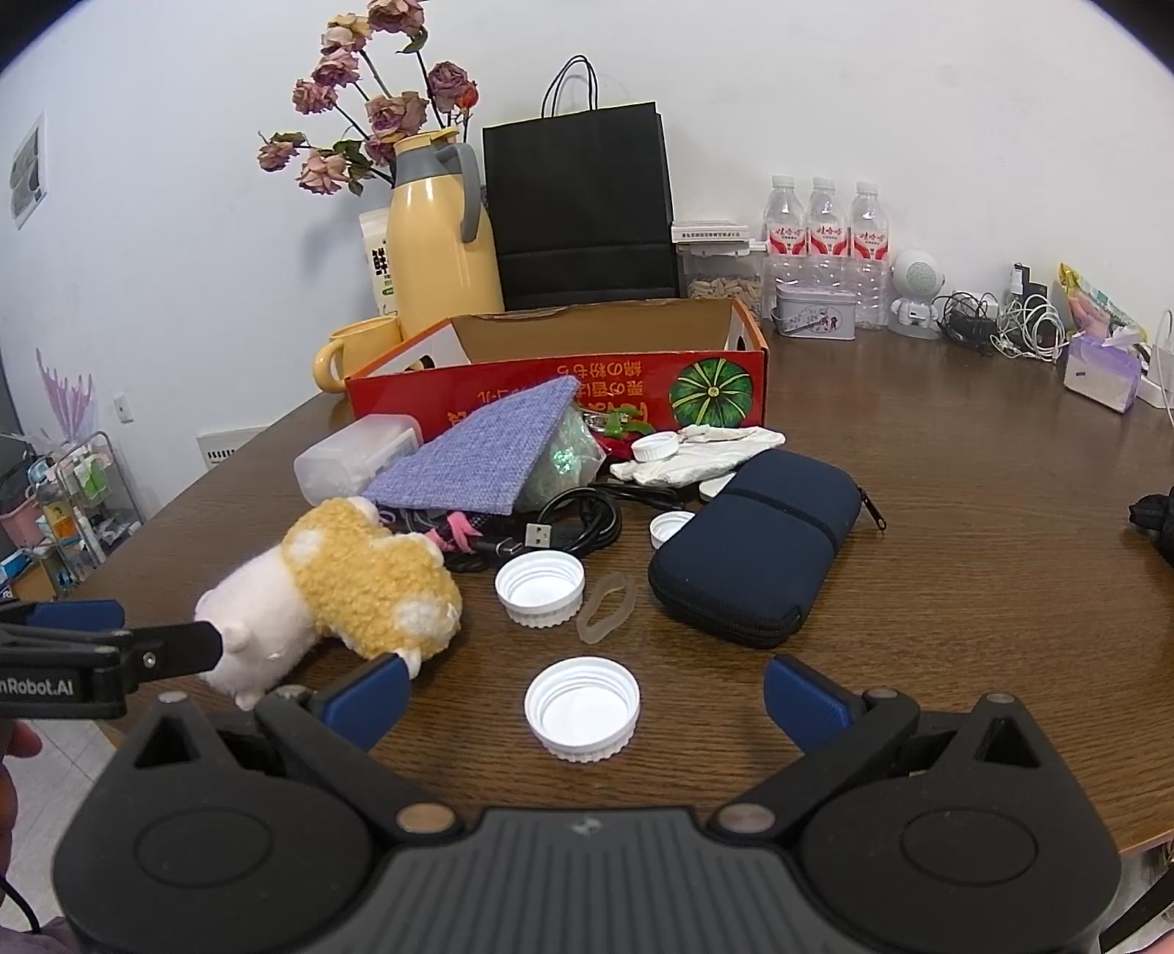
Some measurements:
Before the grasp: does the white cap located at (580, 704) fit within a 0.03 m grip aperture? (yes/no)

No

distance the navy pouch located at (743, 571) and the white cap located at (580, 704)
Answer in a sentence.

It's about 0.089 m.

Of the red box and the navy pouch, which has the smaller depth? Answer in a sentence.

The navy pouch sits closer.

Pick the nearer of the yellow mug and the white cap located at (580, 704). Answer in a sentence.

It looks like the white cap is nearer.

